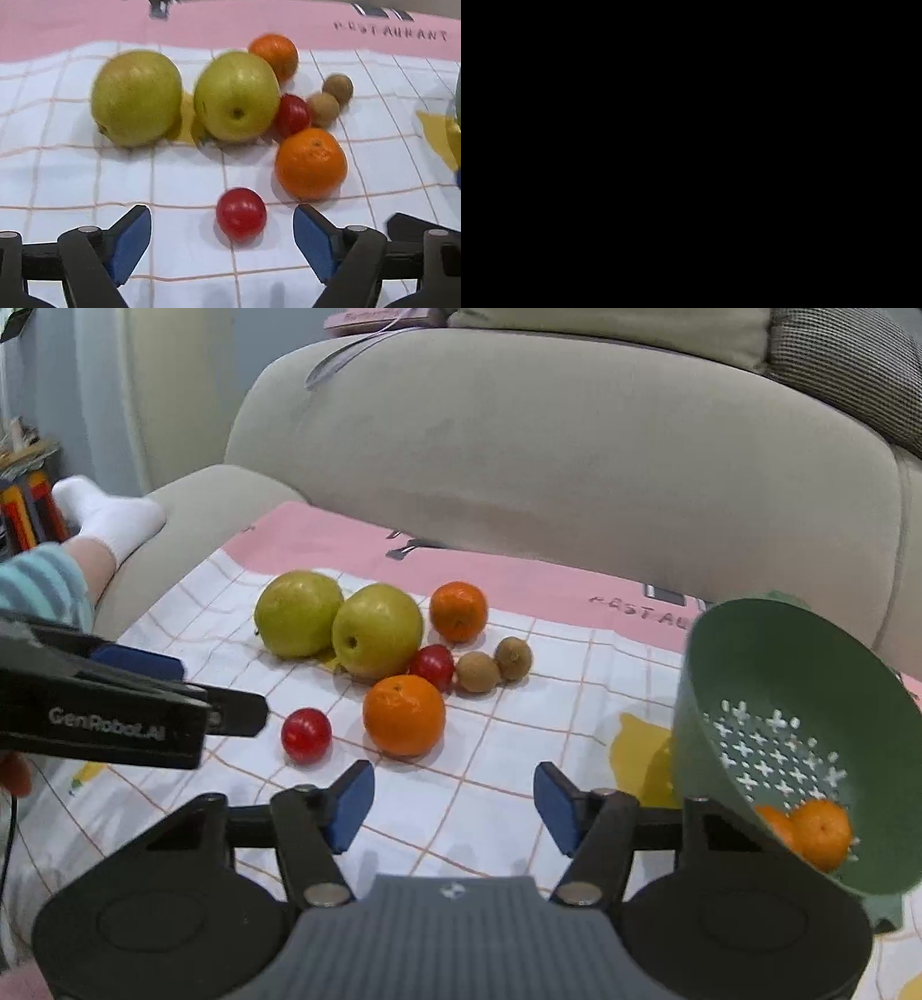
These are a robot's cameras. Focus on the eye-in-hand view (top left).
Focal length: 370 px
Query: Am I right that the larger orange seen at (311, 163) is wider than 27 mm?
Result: Yes.
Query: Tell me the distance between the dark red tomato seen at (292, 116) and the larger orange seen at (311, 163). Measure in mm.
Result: Approx. 51 mm.
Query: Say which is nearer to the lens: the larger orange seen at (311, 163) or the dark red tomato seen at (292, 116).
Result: The larger orange.
